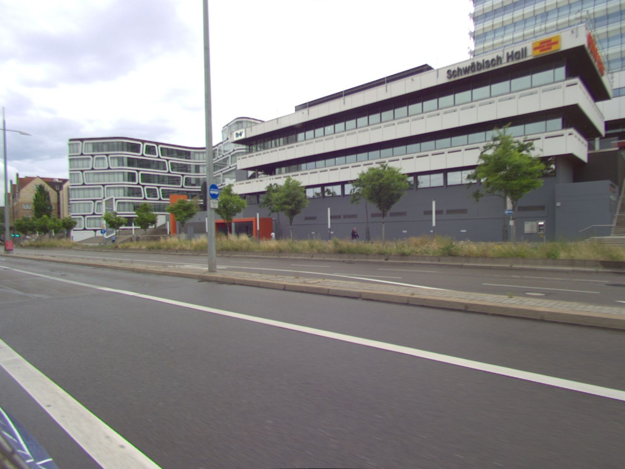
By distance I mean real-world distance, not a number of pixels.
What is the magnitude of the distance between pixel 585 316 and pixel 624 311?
4.17ft

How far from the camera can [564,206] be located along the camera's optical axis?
33.2 meters

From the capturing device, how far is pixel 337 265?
2411cm

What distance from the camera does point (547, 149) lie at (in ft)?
112

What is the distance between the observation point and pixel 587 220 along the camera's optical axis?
3208cm

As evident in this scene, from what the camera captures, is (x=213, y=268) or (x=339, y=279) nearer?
(x=339, y=279)

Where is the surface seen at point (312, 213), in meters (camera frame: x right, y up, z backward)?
(0.04, 2.88, -55.67)

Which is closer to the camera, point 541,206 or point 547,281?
point 547,281

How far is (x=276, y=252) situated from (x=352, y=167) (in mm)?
22626

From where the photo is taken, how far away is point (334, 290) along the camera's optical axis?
10246 millimetres

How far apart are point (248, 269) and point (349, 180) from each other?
28.2 meters

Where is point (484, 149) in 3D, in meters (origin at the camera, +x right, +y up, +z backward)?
(16.82, 8.09, -37.65)

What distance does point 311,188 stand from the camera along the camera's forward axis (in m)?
54.6

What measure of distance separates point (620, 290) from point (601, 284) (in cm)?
96

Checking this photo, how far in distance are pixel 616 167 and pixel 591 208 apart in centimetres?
880

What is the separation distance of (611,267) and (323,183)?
39012 millimetres

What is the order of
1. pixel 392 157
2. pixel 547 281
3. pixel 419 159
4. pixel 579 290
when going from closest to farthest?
1. pixel 579 290
2. pixel 547 281
3. pixel 419 159
4. pixel 392 157

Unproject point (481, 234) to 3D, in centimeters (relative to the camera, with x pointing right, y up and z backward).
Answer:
(1731, -1, -3955)

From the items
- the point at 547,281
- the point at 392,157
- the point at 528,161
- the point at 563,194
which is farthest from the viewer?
the point at 392,157

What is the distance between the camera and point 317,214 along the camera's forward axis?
54970 mm

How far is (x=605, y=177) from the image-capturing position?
3742 cm

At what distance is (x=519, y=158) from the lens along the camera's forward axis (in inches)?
790

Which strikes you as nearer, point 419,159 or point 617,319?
point 617,319
